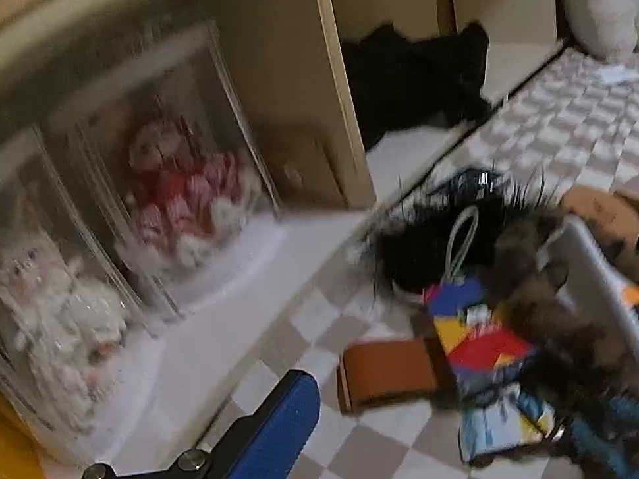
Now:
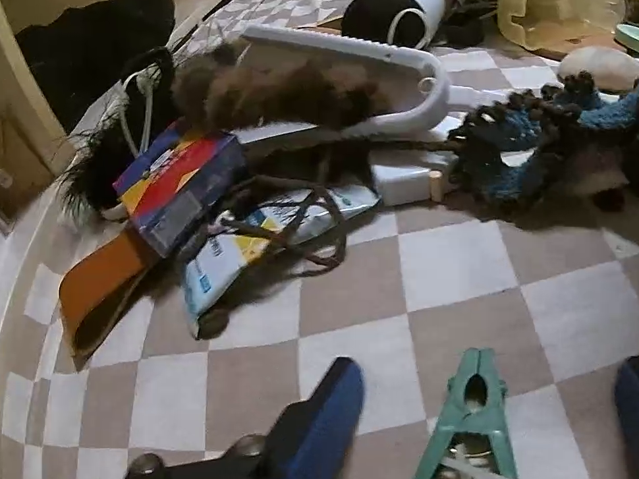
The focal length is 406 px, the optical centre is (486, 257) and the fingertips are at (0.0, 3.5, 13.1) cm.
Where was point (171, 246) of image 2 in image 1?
[471, 392]
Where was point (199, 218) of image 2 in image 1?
[496, 383]
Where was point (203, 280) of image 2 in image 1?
[487, 433]
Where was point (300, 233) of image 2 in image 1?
[556, 436]
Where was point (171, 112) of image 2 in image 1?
[483, 257]
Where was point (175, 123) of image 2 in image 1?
[481, 268]
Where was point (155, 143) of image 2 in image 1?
[466, 279]
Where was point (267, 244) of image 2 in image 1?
[539, 438]
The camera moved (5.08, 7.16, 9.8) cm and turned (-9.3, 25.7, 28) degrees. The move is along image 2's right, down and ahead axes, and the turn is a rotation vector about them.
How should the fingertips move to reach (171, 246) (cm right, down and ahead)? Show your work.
Same point in image 1: (471, 392)
Lens distortion: too large to triangulate
Depth by eye ≈ 13.2 cm
Right of the camera ≈ -13.2 cm
Down from the camera ≈ -0.5 cm
Offset = (right, down, depth) - fingertips = (-13.2, -0.5, 13.2) - (0.0, 3.5, 13.1) = (-13.2, -4.0, 0.1) cm
Between the fingers? no
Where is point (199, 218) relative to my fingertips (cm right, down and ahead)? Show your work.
Same point in image 1: (496, 383)
Lens distortion: too large to triangulate
Depth by eye ≈ 14.2 cm
Right of the camera ≈ -12.3 cm
Down from the camera ≈ -1.7 cm
Offset = (right, down, depth) - fingertips = (-12.3, -1.7, 14.2) - (0.0, 3.5, 13.1) = (-12.3, -5.2, 1.1) cm
Between the fingers? no
